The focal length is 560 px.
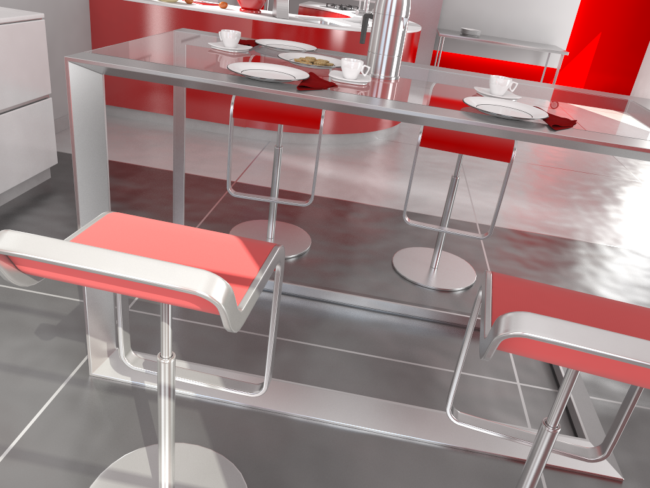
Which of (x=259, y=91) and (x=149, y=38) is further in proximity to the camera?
(x=149, y=38)

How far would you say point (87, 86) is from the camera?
4.78 feet

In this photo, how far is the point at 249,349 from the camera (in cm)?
205

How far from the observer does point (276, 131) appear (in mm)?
4318

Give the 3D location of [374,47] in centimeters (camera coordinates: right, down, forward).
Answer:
(14, -57, 163)

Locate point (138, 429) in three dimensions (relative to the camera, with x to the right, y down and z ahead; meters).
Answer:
(-0.55, 0.54, 1.65)

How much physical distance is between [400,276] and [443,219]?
0.33m

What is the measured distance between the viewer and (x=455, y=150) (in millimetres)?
2339

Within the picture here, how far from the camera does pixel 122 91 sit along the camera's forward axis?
4287mm

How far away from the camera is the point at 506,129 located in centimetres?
131

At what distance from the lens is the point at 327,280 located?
8.40 feet

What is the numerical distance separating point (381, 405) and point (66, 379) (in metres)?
1.01

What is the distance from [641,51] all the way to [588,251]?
573cm

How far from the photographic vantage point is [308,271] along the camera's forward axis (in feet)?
8.57

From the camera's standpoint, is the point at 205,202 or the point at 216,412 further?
the point at 205,202

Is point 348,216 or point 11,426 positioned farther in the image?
point 348,216

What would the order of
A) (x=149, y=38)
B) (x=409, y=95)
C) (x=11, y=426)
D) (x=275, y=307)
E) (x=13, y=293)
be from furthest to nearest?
(x=13, y=293)
(x=149, y=38)
(x=11, y=426)
(x=409, y=95)
(x=275, y=307)

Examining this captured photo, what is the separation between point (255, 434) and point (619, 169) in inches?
172

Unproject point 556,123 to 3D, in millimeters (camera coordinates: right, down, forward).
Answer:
(567, -295, 1379)

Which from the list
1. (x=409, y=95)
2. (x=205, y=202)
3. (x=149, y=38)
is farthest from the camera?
(x=205, y=202)

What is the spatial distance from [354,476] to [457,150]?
53.7 inches

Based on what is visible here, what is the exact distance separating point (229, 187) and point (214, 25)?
1.96m

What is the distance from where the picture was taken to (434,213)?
344 centimetres
